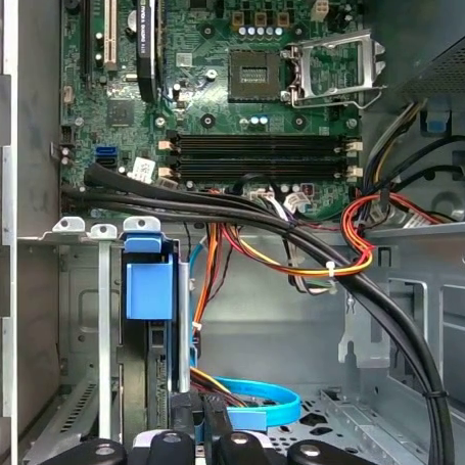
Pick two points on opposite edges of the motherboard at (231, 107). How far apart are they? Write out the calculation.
Real size ≈ 24.5 cm
Edges: (61, 105), (357, 109)
Size in pixels = √((357 - 61)² + (109 - 105)²) = 296 px
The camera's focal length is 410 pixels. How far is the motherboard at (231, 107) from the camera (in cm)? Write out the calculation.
Depth = focal length × real size / size in pixels = 410 × 24.5 / 296 = 33.9 cm
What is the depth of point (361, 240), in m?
0.286
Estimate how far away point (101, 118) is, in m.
0.331
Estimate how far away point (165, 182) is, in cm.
28.8
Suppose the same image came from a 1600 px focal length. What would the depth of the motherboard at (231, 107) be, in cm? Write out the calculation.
Depth = focal length × real size / size in pixels = 1600 × 24.5 / 296 = 132.4 cm
